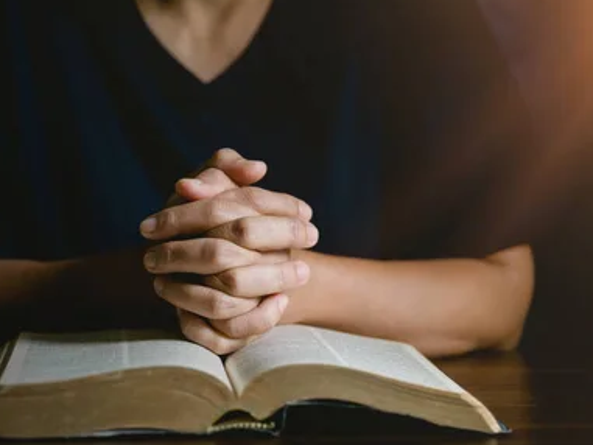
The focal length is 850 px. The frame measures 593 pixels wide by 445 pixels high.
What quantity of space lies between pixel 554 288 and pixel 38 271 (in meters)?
0.85

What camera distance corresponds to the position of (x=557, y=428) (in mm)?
694

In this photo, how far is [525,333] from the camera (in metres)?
1.42

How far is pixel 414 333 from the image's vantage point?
996 mm

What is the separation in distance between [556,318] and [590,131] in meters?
0.31

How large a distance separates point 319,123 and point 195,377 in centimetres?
76

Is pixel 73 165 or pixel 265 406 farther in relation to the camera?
pixel 73 165

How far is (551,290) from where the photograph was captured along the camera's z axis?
4.69 feet

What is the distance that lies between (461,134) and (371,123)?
0.45 feet

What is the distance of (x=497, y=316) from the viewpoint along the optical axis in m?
1.06

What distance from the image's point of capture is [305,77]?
4.24 feet

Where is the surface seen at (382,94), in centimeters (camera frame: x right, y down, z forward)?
(13, -20, 133)

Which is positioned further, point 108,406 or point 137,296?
point 137,296

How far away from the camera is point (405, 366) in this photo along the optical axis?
27.3 inches

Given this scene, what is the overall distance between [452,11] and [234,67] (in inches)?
14.3

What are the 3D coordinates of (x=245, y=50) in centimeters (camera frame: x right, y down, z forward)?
(-8, -25, 127)

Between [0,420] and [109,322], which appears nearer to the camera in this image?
[0,420]

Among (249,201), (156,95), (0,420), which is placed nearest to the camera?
(0,420)

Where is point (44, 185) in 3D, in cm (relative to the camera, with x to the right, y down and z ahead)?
(-37, -5, 125)

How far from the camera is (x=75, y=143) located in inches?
48.3

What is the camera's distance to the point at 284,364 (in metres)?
0.60

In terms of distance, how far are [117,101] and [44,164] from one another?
0.14 m

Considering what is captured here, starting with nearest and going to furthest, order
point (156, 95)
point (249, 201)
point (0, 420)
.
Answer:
point (0, 420) → point (249, 201) → point (156, 95)
